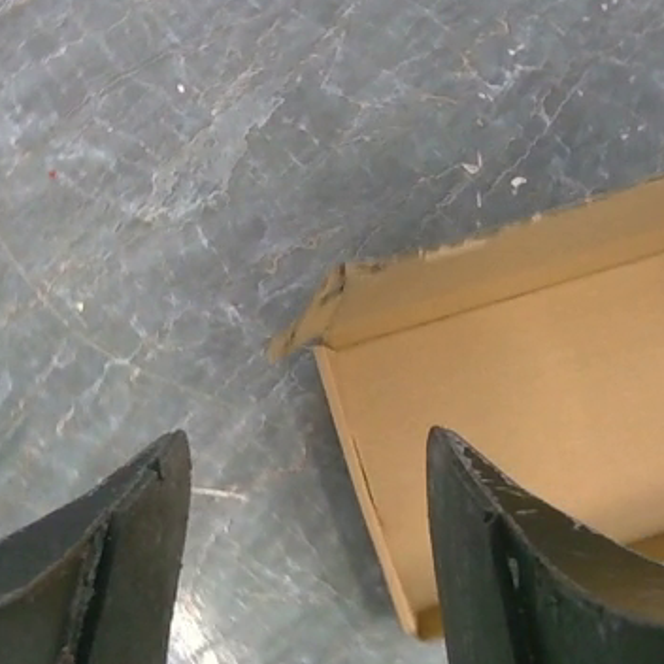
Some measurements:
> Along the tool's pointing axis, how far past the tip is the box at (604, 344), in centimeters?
15.5 centimeters
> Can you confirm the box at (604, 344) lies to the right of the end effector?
yes
